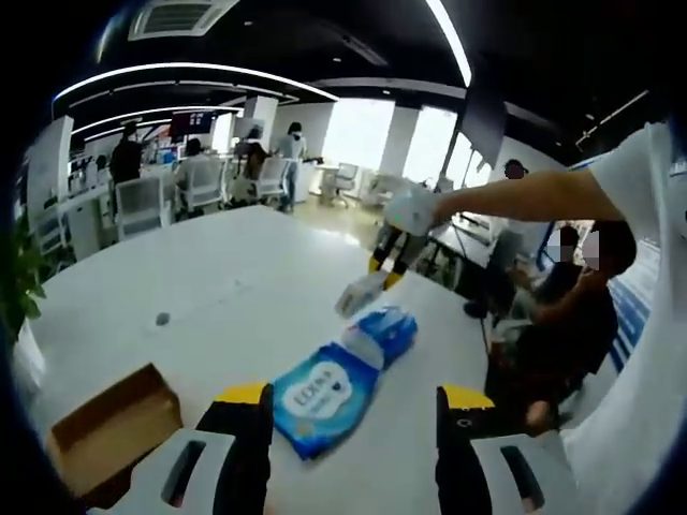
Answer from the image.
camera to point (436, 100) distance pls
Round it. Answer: It's 3.32m away.
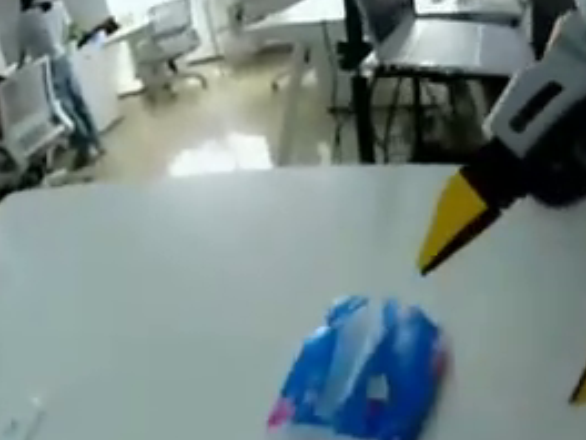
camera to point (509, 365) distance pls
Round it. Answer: It's 0.33m away.
